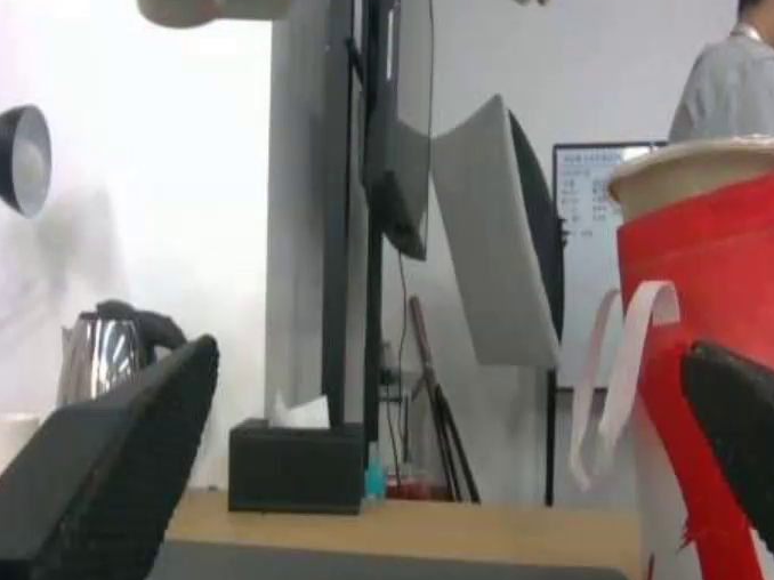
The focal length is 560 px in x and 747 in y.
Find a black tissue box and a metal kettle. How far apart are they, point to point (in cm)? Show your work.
Black tissue box: at (284, 468), depth ≈ 84.8 cm
Metal kettle: at (113, 343), depth ≈ 85.6 cm
Difference in the image plane ≈ 30.2 cm
Depth difference = 85.6 - 84.8 = 0.8 cm
Distance = √(difference in the image plane² + depth difference²) = √(30.2² + 0.8²) = 30.2 cm
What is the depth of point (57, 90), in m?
0.99
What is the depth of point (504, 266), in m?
1.94
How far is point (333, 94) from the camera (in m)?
1.06
